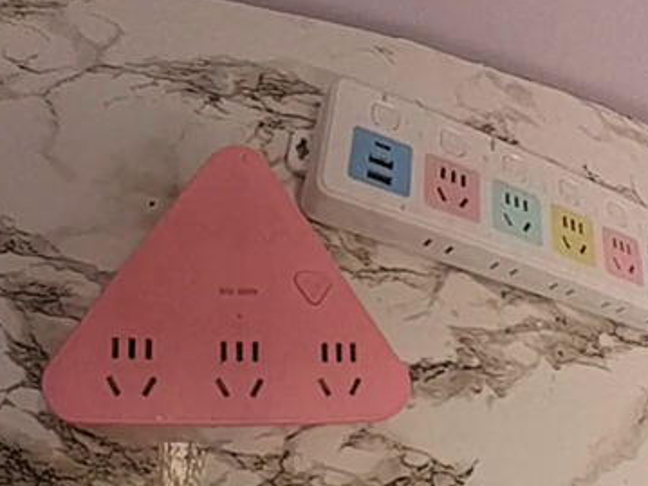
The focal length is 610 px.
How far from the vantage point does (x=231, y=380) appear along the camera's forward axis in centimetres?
23.0

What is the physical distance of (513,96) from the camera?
1.392 feet

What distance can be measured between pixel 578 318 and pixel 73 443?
291 mm

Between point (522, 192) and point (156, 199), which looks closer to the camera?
point (156, 199)

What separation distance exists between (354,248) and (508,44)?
22.1cm

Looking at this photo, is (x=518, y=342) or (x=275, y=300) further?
(x=518, y=342)

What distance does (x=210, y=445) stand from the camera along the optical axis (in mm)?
247

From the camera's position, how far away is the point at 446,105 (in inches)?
15.43

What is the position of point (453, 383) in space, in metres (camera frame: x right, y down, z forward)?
(0.067, 0.071, 0.302)

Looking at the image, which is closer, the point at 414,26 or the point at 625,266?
the point at 625,266

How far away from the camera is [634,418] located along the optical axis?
0.337 meters

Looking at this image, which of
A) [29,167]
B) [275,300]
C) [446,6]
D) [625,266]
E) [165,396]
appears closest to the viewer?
[165,396]

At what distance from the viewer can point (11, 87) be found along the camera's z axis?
28.6cm

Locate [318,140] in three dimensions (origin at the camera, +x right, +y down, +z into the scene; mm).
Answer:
(-3, -52, 309)

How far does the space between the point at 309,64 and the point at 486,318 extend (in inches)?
7.22

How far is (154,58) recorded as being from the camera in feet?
1.068

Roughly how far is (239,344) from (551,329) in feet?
0.651

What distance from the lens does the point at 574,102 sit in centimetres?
45.3

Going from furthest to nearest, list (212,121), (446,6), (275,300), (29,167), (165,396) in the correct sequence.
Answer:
(446,6) → (212,121) → (29,167) → (275,300) → (165,396)

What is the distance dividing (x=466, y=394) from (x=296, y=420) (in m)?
0.107

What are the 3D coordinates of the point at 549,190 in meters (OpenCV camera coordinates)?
(0.134, -0.032, 0.346)

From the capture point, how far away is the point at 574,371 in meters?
0.335

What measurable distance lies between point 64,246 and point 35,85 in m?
0.097
